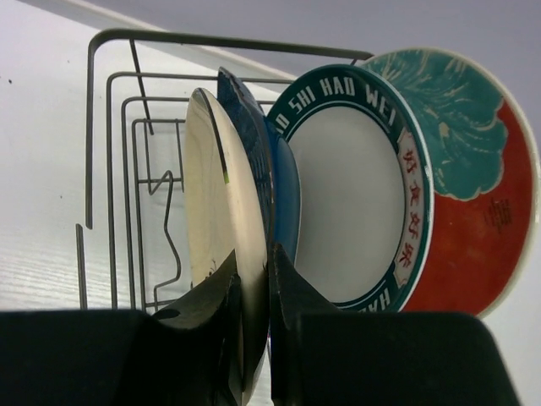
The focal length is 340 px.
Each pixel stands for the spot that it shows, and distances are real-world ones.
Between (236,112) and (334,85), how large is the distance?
71 mm

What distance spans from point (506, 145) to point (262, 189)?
13.7cm

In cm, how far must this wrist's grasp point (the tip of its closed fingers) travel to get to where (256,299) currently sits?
3.8

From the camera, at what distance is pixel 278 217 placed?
18.8 cm

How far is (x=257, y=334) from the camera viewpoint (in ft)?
0.362

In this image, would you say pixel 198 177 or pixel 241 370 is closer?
pixel 241 370

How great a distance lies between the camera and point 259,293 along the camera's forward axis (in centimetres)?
11.5

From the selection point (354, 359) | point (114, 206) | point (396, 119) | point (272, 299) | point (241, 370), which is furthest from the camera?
point (114, 206)

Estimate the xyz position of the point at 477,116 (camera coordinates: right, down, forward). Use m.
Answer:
(0.123, -0.054, 0.199)

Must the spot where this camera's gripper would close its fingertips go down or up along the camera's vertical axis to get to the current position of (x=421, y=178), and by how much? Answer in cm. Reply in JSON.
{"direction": "up", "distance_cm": 3.3}

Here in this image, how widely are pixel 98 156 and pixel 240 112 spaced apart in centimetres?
17.1

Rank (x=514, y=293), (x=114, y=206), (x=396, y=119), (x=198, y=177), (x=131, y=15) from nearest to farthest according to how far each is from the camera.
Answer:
(x=396, y=119), (x=198, y=177), (x=114, y=206), (x=131, y=15), (x=514, y=293)

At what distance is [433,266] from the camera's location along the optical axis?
229 millimetres

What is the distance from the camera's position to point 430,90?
22.6cm

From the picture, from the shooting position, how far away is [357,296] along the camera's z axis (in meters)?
0.221

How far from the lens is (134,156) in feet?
1.064

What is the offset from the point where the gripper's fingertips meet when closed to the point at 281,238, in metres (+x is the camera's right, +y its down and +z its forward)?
(0.010, 0.000, 0.043)

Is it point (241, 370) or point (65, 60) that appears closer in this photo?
point (241, 370)

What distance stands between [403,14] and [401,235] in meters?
0.245

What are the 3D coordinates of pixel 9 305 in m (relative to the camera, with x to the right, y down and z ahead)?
(-0.208, 0.079, 0.262)

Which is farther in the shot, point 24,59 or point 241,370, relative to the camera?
point 24,59

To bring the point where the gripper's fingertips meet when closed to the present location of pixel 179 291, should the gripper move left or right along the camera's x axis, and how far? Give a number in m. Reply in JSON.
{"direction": "left", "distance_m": 0.078}

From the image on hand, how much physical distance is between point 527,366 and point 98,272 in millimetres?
493

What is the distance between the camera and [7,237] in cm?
27.4

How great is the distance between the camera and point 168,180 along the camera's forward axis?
32.6 centimetres

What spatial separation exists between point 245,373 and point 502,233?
0.163 m

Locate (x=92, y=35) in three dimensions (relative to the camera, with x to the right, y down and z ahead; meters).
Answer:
(-0.189, -0.178, 0.348)
